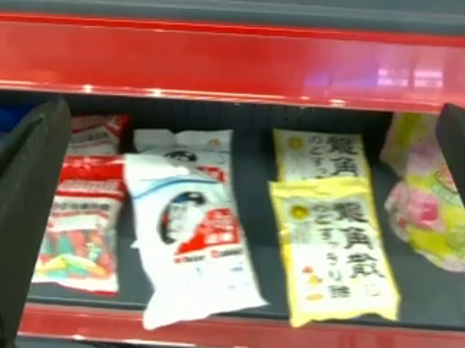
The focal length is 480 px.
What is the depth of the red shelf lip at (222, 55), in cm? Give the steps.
True size: about 3.8 cm
Endpoints: (220, 100), (224, 25)
Size in the image = sqrt((224 - 220)^2 + (100 - 25)^2) = 75 px
Distance = focal length * true size / size in the image = 480 * 3.8 / 75 = 24.3 cm
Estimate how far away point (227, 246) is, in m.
0.552
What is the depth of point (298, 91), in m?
0.245
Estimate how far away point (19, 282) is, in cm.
9.5
